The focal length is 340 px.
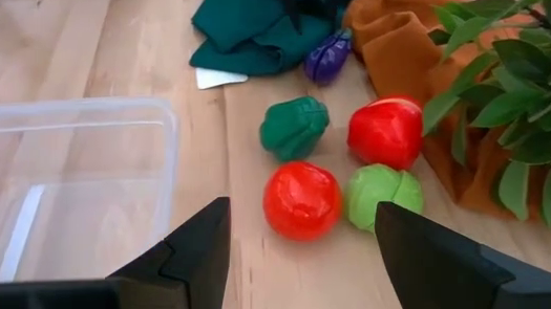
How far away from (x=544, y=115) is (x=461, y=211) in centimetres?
10.4

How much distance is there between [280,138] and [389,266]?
16.2cm

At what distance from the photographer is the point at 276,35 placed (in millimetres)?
350

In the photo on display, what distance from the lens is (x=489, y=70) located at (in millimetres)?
214

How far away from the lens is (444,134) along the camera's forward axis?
260 mm

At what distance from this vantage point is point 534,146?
0.587 ft

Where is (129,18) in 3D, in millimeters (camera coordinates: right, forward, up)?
(-172, 398, 161)

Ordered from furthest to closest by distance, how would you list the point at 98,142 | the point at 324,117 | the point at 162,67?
the point at 162,67 > the point at 98,142 > the point at 324,117

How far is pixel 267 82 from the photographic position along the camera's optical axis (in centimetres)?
33.5

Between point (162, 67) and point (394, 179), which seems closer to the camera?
point (394, 179)

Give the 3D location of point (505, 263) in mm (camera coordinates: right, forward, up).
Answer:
(46, 69, -22)

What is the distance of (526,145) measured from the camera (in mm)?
181

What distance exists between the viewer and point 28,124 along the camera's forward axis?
0.229m

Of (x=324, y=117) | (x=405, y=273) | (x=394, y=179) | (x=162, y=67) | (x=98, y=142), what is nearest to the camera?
(x=405, y=273)

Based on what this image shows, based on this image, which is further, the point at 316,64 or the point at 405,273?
the point at 316,64

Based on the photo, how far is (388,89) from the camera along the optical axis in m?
0.313

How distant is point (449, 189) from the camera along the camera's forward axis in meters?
0.260

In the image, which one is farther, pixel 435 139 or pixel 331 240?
pixel 435 139

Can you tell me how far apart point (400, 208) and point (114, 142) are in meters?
0.264

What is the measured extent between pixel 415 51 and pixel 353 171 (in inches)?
4.73

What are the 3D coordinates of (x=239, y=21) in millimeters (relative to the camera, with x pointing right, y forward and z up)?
(-38, 365, 143)

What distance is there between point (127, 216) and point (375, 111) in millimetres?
201

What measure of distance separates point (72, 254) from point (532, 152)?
29.4 centimetres
